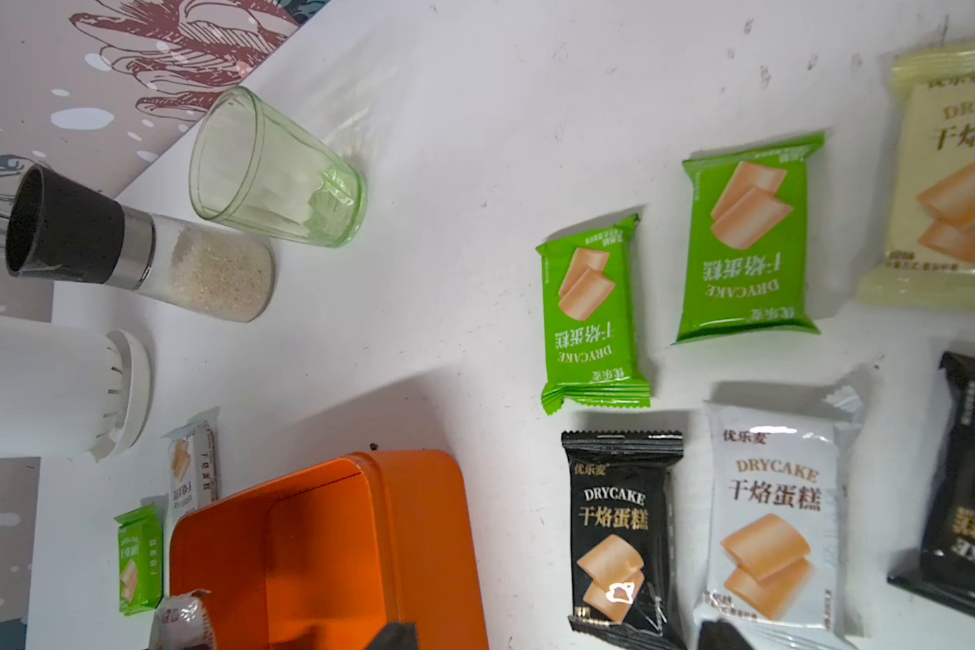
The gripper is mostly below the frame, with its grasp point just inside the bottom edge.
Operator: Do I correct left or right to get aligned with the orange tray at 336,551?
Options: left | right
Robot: left
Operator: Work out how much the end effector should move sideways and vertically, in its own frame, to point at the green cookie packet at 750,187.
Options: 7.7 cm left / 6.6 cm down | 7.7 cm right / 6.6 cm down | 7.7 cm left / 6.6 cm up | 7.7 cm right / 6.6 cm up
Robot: 7.7 cm right / 6.6 cm up
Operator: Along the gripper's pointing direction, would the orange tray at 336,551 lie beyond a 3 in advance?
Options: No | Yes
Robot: Yes
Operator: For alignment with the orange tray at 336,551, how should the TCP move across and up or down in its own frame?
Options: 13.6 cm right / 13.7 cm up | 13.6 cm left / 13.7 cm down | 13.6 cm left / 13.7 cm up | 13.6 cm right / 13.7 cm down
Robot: 13.6 cm left / 13.7 cm down
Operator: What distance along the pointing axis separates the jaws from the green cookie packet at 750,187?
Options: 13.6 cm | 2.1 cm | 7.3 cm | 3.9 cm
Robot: 13.6 cm
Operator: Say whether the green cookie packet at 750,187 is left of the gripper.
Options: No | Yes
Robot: No
